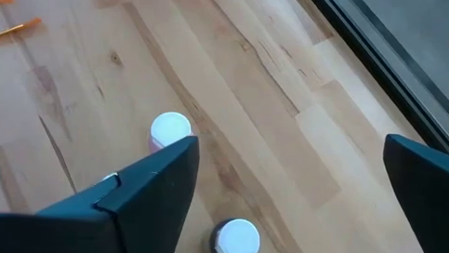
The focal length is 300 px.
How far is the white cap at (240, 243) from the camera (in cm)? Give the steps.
Actual span ≈ 2.7 cm
Opposite edges: (218, 236), (258, 249)
Apparent span = √((258 − 218)² + (249 − 236)²) = 42 px
Distance from the camera = focal length × actual span / apparent span = 300 × 2.7 / 42 = 19.3 cm
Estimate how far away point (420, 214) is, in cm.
8.7
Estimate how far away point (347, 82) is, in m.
0.394
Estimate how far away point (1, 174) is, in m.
0.252
